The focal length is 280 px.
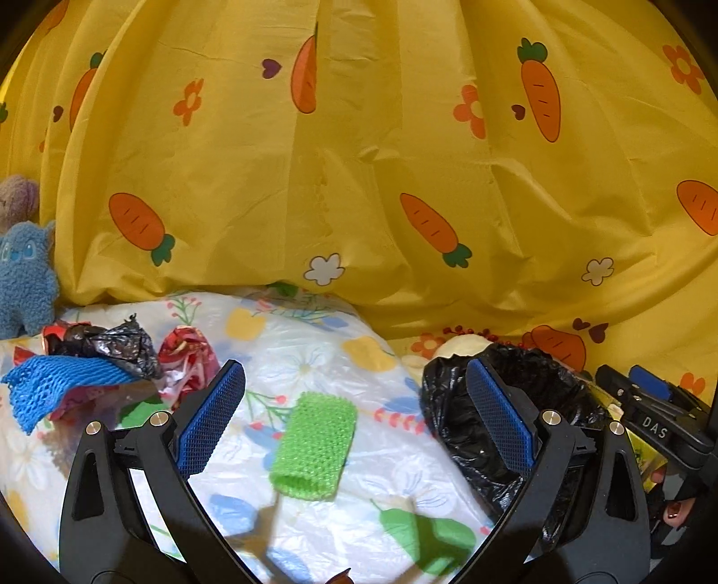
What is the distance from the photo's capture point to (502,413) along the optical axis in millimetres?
76

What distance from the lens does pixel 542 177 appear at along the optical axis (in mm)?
341

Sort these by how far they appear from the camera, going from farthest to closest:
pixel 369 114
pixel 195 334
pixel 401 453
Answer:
1. pixel 369 114
2. pixel 195 334
3. pixel 401 453

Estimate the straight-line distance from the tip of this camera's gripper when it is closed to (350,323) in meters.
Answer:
0.321

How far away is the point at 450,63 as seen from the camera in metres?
0.292

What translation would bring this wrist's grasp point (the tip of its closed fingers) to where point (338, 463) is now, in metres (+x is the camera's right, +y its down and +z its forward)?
(-0.013, 0.107, 0.055)

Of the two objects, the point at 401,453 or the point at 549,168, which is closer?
the point at 401,453

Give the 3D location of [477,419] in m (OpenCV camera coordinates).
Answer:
(0.117, 0.128, 0.221)

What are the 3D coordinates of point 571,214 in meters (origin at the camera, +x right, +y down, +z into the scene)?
(0.341, -0.114, 0.322)

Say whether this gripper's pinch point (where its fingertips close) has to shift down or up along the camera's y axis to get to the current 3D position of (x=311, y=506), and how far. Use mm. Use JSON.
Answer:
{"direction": "down", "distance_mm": 140}

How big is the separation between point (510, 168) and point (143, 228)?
2.113ft

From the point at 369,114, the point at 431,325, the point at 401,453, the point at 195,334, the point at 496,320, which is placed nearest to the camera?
the point at 401,453

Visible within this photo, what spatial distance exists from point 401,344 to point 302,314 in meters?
0.250

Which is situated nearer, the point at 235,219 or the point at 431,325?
the point at 235,219

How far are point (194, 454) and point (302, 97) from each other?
1.251ft

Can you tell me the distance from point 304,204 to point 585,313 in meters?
0.503

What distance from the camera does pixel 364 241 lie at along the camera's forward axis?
46.8cm

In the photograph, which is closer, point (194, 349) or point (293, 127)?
point (194, 349)

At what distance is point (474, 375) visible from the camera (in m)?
0.104

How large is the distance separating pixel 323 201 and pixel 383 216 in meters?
0.158

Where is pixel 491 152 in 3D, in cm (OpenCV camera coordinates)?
(23.6, -23.2, 39.1)

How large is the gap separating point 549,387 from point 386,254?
370mm

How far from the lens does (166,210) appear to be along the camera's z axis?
37.4cm

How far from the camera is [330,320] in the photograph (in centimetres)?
44.4

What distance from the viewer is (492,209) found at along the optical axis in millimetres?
385

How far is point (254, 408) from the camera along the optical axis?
0.847ft

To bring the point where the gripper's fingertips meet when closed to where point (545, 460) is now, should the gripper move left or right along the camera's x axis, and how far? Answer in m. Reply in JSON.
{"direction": "right", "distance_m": 0.050}
